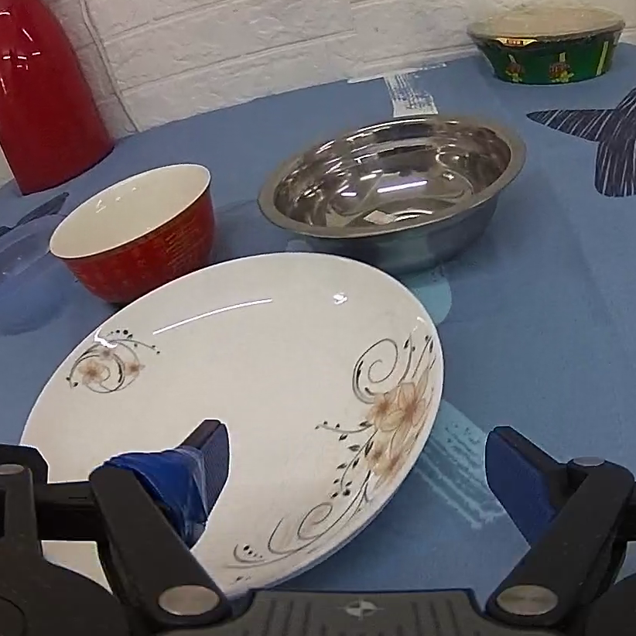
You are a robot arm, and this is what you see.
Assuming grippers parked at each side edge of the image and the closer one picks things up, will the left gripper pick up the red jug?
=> yes
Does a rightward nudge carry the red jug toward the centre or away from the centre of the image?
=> toward the centre
